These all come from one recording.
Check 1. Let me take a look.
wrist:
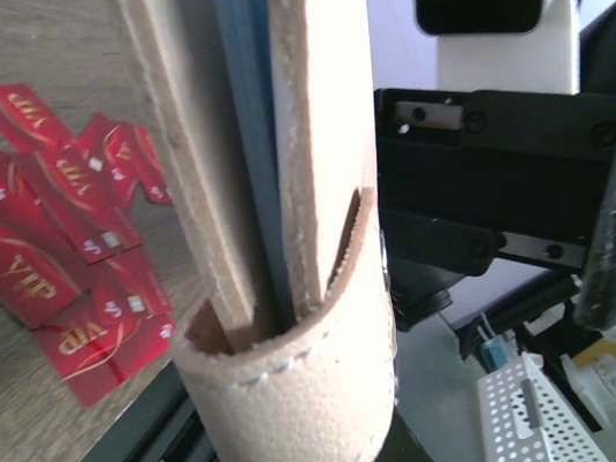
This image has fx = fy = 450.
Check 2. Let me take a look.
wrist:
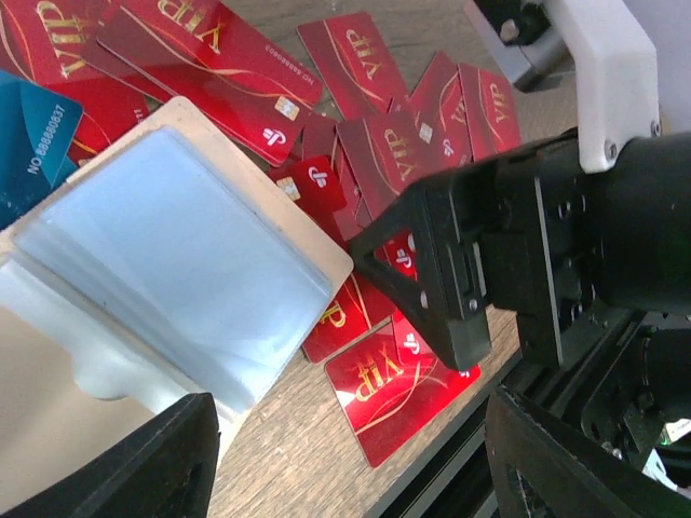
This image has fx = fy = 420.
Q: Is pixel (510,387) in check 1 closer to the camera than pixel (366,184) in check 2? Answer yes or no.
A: no
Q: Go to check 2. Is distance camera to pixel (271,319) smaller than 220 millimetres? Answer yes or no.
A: yes
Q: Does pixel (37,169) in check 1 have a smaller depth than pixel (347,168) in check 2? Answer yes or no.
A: no
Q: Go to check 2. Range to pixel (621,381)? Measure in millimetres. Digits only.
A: 287
